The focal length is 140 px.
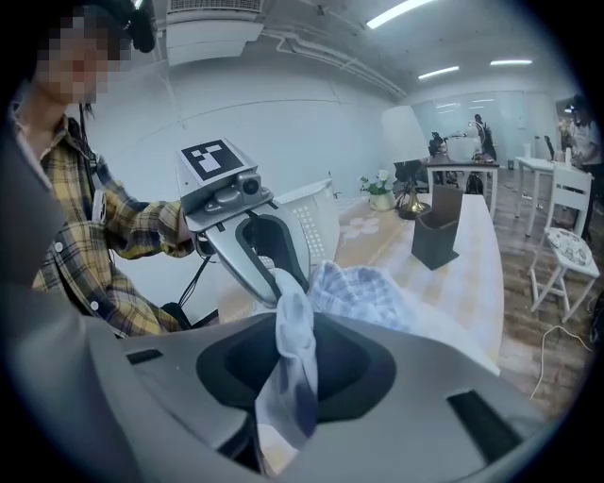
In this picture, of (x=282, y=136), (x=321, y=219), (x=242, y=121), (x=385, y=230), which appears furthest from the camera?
(x=282, y=136)

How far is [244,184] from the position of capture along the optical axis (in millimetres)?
131

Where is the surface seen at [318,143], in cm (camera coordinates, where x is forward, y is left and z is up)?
(186.9, -23.0, 140.6)

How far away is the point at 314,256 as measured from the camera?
0.400 m

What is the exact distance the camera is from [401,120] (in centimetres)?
338.4

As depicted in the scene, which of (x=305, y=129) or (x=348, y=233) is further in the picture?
(x=305, y=129)

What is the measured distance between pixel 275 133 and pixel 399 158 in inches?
96.15

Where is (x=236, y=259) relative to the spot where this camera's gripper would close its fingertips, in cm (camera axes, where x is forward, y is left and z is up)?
(0.4, 4.8, 3.6)

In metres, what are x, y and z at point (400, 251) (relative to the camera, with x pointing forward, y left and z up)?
(0.337, -0.262, -0.034)

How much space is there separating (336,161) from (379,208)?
1895mm

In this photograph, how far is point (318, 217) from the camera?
35.3cm

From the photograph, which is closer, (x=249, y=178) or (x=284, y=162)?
(x=249, y=178)

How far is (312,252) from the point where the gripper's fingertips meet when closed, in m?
0.292

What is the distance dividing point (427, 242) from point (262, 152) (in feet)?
5.770

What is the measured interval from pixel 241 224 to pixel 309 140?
2156 millimetres

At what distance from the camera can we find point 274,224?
0.147m

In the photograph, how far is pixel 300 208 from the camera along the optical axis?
344 mm

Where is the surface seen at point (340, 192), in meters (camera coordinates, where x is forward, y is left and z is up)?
(2.236, -0.613, 0.756)

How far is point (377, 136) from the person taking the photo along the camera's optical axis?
265.8 cm

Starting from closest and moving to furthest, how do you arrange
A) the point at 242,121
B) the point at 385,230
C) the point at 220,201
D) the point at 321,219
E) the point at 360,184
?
the point at 220,201, the point at 321,219, the point at 385,230, the point at 242,121, the point at 360,184

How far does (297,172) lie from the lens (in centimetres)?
177.1

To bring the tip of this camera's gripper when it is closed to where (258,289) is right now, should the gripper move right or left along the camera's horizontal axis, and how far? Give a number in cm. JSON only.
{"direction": "left", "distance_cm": 2.7}

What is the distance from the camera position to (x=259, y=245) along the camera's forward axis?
0.555ft

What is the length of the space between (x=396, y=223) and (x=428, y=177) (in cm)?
246.6

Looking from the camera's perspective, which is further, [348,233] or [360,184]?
[360,184]

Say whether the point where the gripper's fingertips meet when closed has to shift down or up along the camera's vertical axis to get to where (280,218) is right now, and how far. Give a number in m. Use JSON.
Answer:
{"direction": "up", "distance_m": 0.075}

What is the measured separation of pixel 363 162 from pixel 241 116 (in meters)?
2.284
